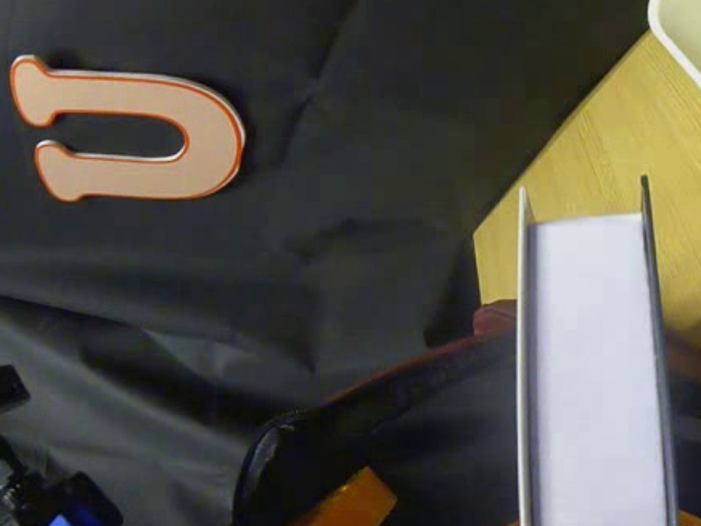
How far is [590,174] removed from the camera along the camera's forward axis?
525 mm

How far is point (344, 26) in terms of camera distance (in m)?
0.447

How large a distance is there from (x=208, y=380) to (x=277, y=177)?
403mm

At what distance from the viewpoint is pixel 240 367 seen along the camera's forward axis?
835mm

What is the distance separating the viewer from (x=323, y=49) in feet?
1.544

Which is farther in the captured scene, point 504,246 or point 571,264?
point 504,246

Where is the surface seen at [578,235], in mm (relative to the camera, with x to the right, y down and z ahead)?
(63, -9, 134)

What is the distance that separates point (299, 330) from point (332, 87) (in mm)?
455

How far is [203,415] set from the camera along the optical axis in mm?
777

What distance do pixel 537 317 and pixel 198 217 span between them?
647 millimetres

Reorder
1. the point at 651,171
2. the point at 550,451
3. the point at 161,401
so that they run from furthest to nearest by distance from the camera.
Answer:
the point at 161,401 > the point at 651,171 > the point at 550,451

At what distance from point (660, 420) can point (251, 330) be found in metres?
0.783

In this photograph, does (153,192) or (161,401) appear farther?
(161,401)

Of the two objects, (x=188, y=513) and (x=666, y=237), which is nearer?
(x=666, y=237)

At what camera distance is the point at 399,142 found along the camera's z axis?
0.597m

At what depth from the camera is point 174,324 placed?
84.5 centimetres

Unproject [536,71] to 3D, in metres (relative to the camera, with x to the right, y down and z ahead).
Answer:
(0.182, -0.241, 0.502)

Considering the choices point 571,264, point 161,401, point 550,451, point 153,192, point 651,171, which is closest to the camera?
point 550,451

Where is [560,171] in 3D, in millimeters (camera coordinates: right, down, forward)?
(249, -131, 584)

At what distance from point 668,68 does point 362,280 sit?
0.551 metres

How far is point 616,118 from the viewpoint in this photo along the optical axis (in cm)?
49.6

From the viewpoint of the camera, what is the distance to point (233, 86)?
50.5 centimetres

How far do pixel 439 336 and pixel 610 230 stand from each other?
65.1 cm
